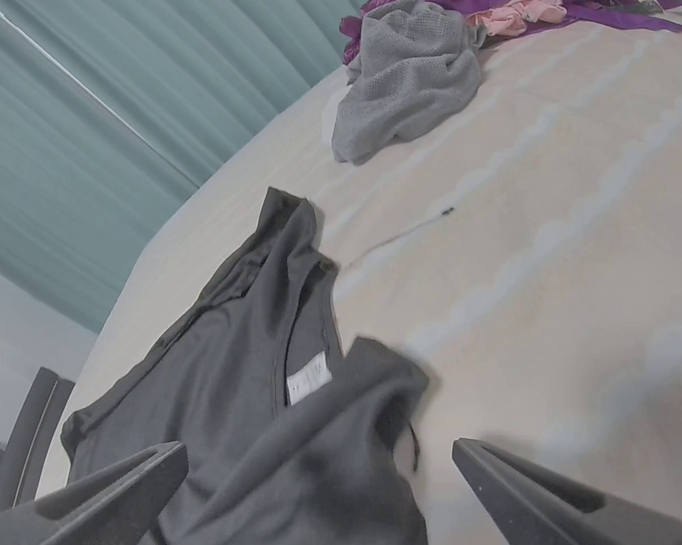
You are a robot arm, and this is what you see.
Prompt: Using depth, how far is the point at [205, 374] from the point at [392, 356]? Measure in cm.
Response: 18.2

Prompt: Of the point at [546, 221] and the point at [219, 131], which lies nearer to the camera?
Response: point at [546, 221]

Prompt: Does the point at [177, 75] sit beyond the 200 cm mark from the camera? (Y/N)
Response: N

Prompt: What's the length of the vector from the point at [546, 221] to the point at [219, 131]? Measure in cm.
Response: 155.8

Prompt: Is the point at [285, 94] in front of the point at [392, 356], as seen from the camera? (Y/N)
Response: N

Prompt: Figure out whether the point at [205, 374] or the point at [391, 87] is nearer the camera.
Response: point at [205, 374]

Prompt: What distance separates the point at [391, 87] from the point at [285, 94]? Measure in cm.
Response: 128.0

